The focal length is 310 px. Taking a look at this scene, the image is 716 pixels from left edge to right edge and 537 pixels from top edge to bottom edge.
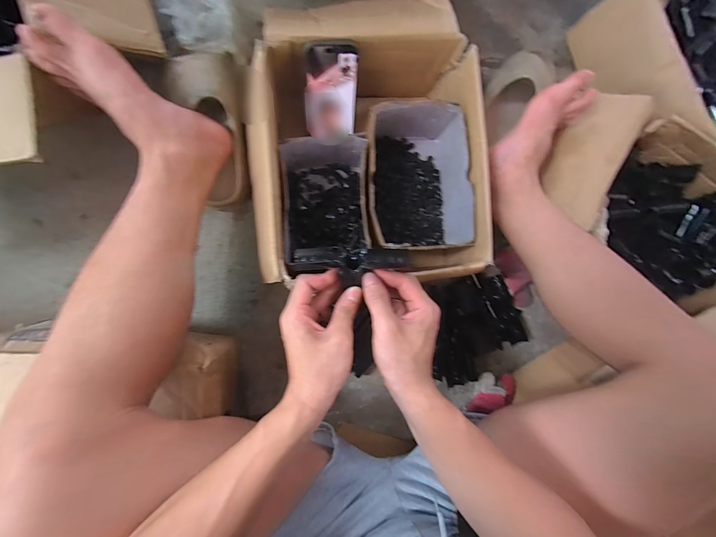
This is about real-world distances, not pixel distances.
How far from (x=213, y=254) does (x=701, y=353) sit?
2.134ft

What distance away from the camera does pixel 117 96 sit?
361 millimetres

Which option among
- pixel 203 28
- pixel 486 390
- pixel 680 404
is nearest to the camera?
pixel 680 404

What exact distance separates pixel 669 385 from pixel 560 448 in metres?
0.142

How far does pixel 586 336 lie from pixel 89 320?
0.586m

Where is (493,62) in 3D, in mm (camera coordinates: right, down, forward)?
(259, -393, 599)

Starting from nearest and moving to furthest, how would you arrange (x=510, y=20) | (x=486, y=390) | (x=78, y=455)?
1. (x=78, y=455)
2. (x=486, y=390)
3. (x=510, y=20)

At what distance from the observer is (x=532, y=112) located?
0.478 metres

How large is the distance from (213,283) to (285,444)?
0.992 feet

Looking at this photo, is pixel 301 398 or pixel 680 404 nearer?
pixel 301 398

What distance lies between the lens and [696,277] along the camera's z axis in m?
0.531

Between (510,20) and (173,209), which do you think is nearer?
(173,209)

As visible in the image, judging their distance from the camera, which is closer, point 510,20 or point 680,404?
point 680,404

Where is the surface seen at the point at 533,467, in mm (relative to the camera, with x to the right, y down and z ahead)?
(215, 244, 384)

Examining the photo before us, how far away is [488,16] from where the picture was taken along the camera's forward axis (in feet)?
1.909

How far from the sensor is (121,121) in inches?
14.75

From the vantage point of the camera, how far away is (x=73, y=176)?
0.470 metres

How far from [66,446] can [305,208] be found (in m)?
0.379

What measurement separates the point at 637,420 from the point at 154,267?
1.924 feet

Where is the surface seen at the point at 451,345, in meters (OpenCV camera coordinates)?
(0.162, 0.134, 0.547)

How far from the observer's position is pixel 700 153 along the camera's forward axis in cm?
53.0

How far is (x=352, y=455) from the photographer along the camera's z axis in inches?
17.78

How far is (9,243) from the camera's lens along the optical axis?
0.441m
